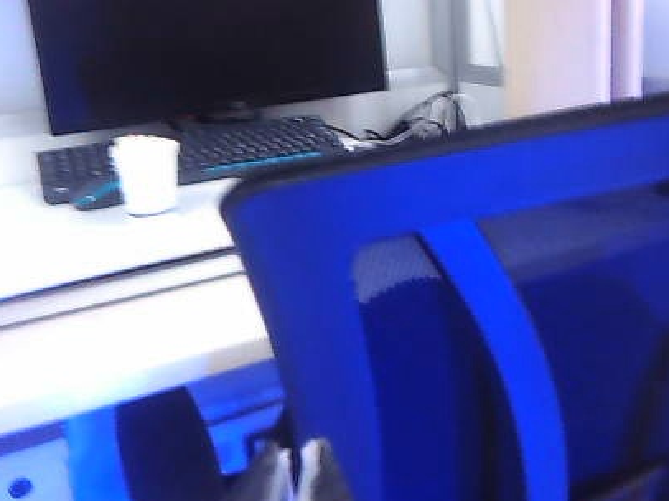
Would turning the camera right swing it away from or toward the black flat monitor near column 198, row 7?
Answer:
Away from
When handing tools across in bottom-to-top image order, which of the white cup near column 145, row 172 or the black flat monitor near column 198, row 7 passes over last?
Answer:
The black flat monitor
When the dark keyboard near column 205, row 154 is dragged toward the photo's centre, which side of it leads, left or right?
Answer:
Right
